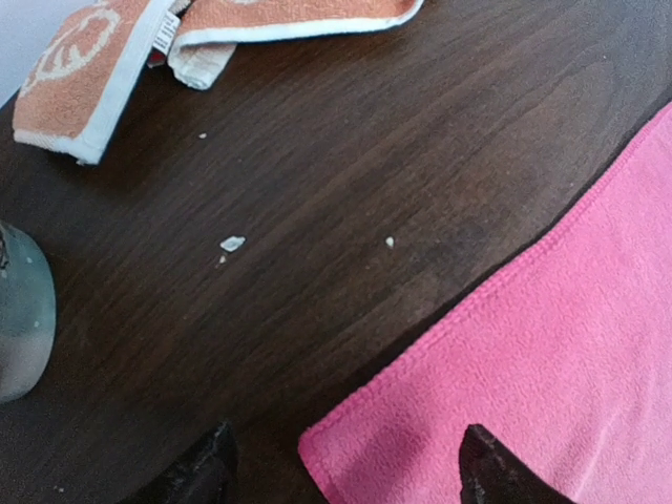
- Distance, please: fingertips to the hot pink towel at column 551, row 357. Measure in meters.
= 0.085
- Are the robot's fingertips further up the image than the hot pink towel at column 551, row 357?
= no
